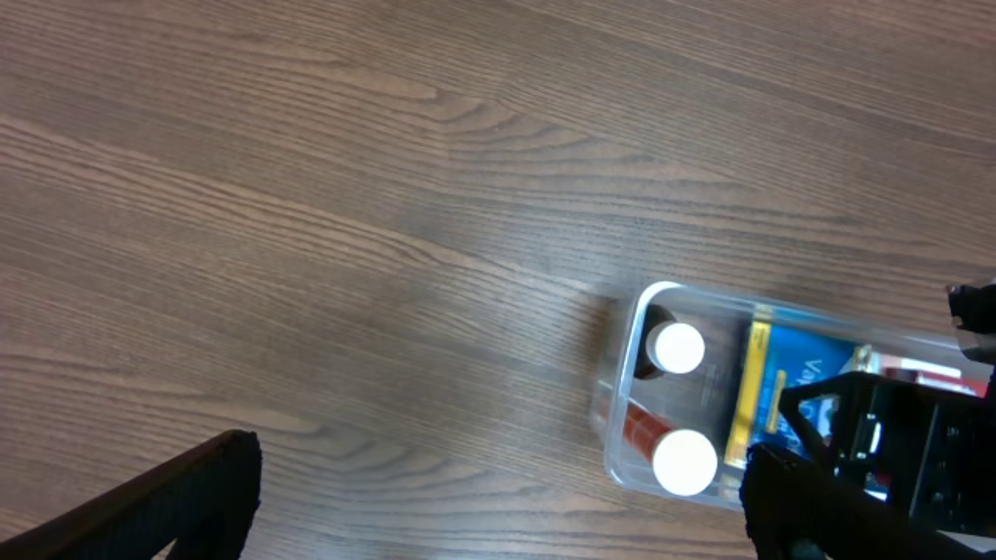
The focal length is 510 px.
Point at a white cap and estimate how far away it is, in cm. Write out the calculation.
Location: (687, 461)
Endpoints: (652, 462), (718, 462)
Span in the image = 718 - 652 = 66 px
True span ≈ 3.5 cm
Distance = focal length × true span / span in the image = 510 × 3.5 / 66 = 27.0 cm
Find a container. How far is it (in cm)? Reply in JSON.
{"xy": [690, 397], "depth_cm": 41.1}
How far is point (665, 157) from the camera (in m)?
0.419
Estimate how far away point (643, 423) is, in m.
0.302
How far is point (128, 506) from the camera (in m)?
0.064
